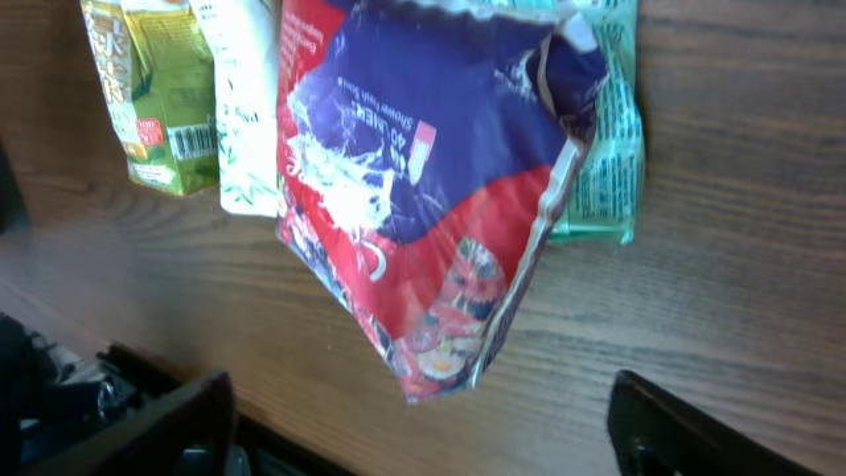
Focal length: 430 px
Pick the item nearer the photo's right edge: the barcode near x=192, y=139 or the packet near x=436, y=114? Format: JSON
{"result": "the packet"}

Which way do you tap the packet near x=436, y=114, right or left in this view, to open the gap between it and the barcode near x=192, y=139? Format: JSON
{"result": "right"}

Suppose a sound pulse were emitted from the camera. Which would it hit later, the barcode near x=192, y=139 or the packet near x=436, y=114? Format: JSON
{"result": "the barcode"}

